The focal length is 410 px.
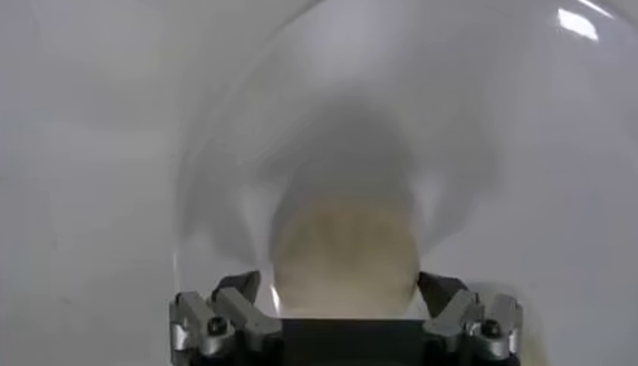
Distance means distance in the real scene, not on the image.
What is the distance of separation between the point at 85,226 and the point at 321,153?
0.141 m

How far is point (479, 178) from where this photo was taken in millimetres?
242

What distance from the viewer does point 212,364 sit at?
0.137m

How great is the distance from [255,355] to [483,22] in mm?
209

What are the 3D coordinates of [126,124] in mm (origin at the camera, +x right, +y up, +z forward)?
(-110, 33, 235)

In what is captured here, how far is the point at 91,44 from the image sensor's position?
0.234m

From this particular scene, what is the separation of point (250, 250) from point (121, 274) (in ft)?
0.244

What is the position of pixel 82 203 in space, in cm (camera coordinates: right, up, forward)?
(-13.5, -1.2, 23.5)

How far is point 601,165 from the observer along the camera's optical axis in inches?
9.49

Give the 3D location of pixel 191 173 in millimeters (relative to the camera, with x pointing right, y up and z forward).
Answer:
(-72, 5, 234)

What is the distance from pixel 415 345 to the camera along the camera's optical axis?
0.148 m

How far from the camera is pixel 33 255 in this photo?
23.5 centimetres

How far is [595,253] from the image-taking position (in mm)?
247

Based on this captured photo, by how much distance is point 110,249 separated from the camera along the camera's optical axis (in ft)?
0.775

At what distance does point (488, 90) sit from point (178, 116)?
0.586 ft

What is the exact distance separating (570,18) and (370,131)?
132 mm

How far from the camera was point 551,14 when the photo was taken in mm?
234

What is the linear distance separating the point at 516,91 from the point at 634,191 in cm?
9.3
